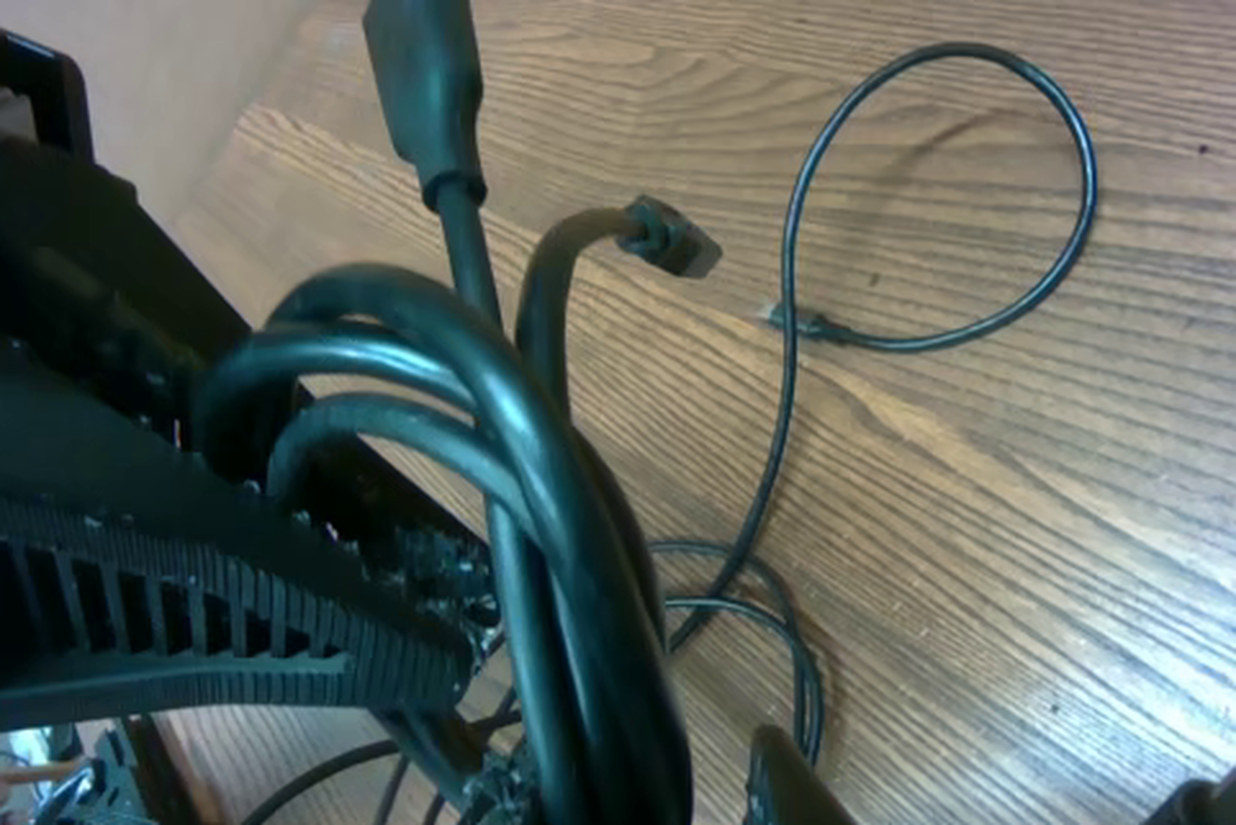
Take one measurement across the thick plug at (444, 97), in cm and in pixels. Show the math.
Real size ≈ 1.1 cm
Opposite edges: (385, 109), (481, 90)
Apparent size = √((481 − 385)² + (109 − 90)²) = 98 px
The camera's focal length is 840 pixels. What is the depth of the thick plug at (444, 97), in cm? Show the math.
Depth = focal length × real size / apparent size = 840 × 1.1 / 98 = 9.4 cm
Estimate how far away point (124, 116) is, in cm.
70.2
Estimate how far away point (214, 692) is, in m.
0.106
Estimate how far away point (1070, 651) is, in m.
0.252
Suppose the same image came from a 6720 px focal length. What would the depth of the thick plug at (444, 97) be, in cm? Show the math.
Depth = focal length × real size / apparent size = 6720 × 1.1 / 98 = 75.4 cm
